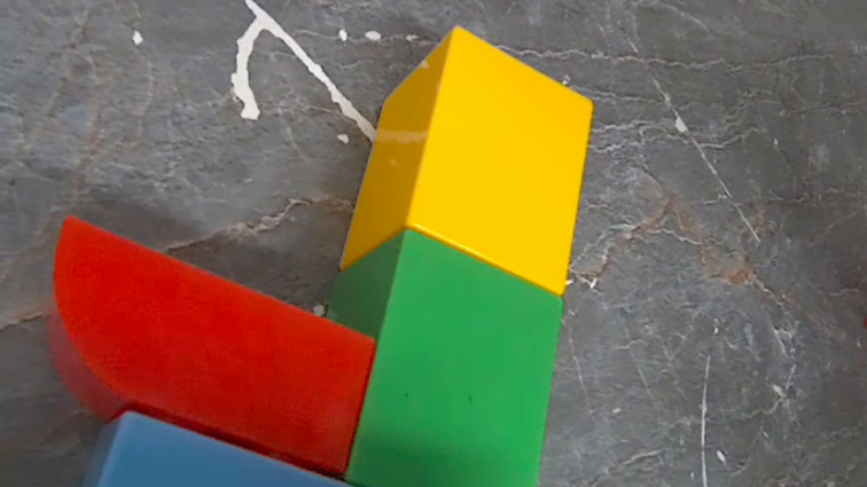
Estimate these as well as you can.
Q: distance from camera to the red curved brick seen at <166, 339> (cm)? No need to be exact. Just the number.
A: 10
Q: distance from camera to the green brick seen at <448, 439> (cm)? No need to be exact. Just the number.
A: 12
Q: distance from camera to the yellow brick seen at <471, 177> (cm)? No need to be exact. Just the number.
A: 13
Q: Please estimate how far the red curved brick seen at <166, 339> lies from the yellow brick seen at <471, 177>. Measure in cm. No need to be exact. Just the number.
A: 6
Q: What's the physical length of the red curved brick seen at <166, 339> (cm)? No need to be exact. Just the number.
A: 4
